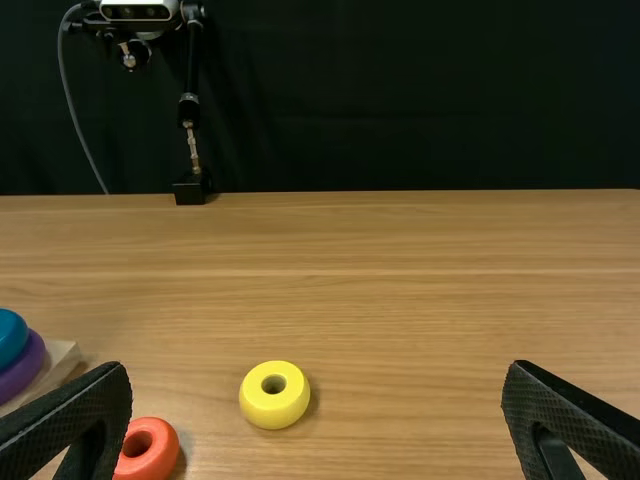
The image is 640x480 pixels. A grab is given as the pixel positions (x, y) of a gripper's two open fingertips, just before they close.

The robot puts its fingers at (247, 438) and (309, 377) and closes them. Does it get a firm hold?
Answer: Yes

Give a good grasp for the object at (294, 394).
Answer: [[226, 410], [325, 393]]

